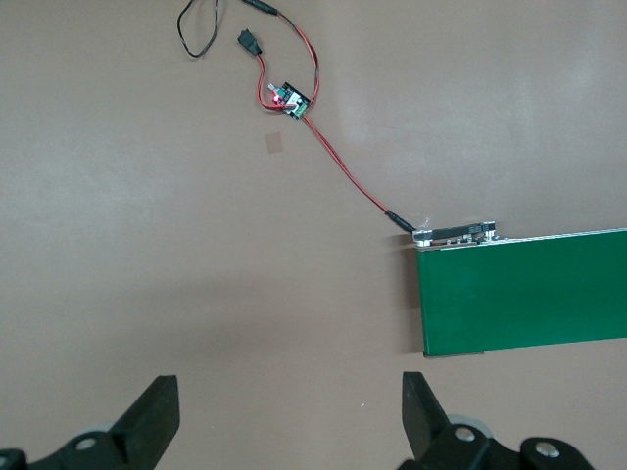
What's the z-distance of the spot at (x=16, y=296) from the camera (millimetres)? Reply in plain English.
In camera coordinates, the spot at (x=16, y=296) has a depth of 612 mm.
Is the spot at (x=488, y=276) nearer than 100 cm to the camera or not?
yep
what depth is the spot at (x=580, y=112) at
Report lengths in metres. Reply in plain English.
In camera coordinates, the spot at (x=580, y=112) has a depth of 0.552 m.
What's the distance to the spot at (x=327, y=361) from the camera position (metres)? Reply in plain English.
Relative to the camera, the spot at (x=327, y=361) sits at a depth of 0.604 m.
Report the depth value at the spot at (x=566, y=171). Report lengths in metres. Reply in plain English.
The spot at (x=566, y=171) lies at roughly 0.562 m from the camera.
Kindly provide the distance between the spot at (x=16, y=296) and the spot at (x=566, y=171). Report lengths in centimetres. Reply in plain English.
The direct distance between the spot at (x=16, y=296) and the spot at (x=566, y=171) works out to 88.5 cm.
